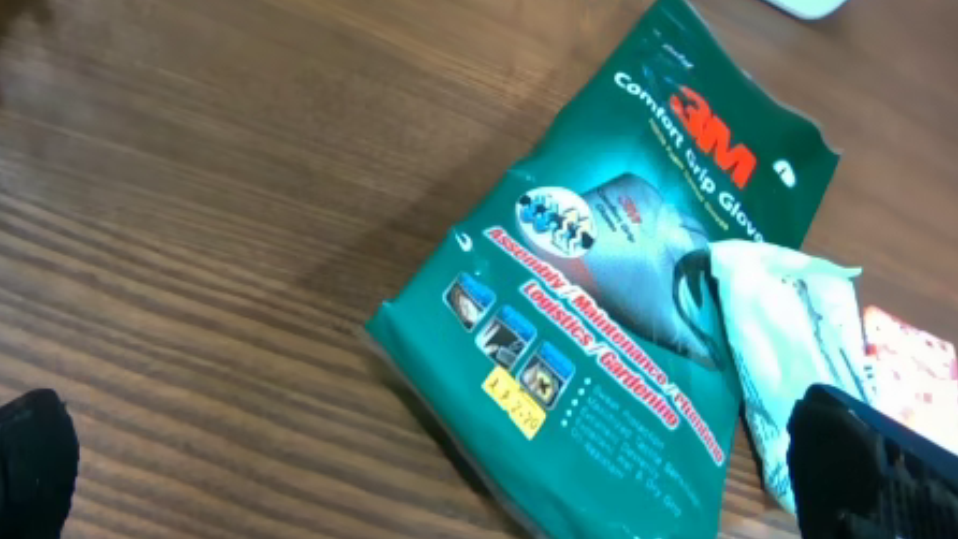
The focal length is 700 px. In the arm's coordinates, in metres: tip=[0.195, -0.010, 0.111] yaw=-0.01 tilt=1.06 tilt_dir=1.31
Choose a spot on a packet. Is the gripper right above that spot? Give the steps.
Packet: pixel (550, 336)
Going straight down, the gripper lands at: (239, 518)
Offset right in the picture ~ 0.088 m
Offset up in the picture ~ 0.057 m
Picture right, in the arm's axes = (cos(yaw), sin(yaw)) = (cos(-0.01), sin(-0.01)) = (1.000, -0.010)
Picture up, in the arm's axes = (-sin(yaw), cos(yaw)) = (0.010, 1.000)
Move = offset right * picture right + offset up * picture up = 0.088 * (1.000, -0.010) + 0.057 * (0.010, 1.000) = (0.089, 0.056) m
Goal = tip + move = (0.195, -0.010) + (0.089, 0.056) = (0.284, 0.046) m
Distance to move = sqrt(0.089**2 + 0.056**2) = 0.105 m
Lined up (within 0.02 m)? 0.105 >= 0.02, so no
